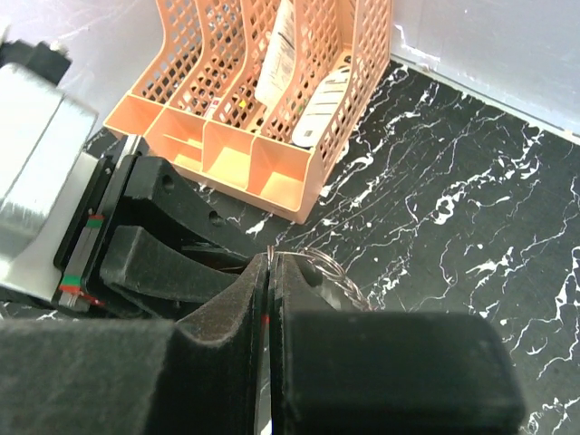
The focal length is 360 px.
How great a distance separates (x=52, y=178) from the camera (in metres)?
0.095

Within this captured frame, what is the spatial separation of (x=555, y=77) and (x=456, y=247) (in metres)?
0.255

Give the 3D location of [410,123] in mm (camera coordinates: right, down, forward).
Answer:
(177, -144, 526)

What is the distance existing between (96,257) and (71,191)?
0.101 ft

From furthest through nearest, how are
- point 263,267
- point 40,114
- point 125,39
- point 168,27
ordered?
1. point 125,39
2. point 168,27
3. point 263,267
4. point 40,114

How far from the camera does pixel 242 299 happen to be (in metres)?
0.092

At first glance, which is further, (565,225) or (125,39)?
(125,39)

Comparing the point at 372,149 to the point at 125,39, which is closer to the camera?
the point at 372,149

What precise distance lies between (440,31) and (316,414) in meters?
0.615

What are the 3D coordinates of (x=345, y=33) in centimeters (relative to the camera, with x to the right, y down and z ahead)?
(8.9, -30.3, 57.3)

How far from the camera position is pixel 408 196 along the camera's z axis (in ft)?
1.575

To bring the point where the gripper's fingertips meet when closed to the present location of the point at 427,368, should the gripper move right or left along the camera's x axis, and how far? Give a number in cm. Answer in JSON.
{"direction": "right", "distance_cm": 2.0}

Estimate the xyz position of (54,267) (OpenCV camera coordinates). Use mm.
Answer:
(-90, 18, 134)

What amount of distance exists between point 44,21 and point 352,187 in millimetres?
525

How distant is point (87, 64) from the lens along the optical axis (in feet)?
1.995

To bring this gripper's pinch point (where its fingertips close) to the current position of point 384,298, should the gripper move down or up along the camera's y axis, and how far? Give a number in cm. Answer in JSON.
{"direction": "down", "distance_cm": 7.8}

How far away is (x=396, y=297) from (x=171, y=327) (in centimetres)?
42.8

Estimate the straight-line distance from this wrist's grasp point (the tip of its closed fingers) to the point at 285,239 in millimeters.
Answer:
342

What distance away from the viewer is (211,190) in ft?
1.801

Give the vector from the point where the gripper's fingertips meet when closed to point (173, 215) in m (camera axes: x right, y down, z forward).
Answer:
(-0.042, -0.019, 0.003)

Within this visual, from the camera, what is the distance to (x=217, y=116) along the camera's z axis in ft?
1.651

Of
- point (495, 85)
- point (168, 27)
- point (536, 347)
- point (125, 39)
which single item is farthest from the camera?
point (125, 39)

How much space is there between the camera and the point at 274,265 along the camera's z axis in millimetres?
124

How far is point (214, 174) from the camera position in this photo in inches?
20.95

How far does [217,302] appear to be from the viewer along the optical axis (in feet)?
0.296

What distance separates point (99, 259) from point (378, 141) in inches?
18.11
